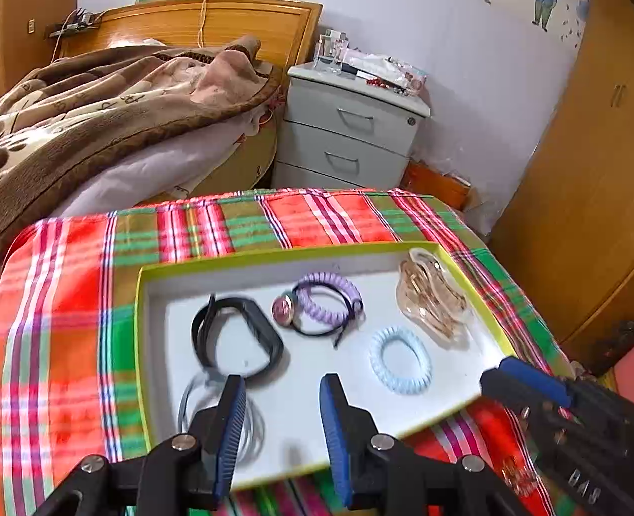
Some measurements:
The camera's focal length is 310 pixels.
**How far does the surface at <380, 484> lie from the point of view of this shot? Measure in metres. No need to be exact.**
0.06 metres

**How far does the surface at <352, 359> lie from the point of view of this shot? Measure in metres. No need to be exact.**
0.21 metres

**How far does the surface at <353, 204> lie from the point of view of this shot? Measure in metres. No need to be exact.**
0.37 metres

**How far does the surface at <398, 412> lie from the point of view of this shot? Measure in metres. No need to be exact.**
0.19 metres

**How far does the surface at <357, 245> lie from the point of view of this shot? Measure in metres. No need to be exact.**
0.27 metres

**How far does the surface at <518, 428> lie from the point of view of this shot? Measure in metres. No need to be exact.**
0.20 metres

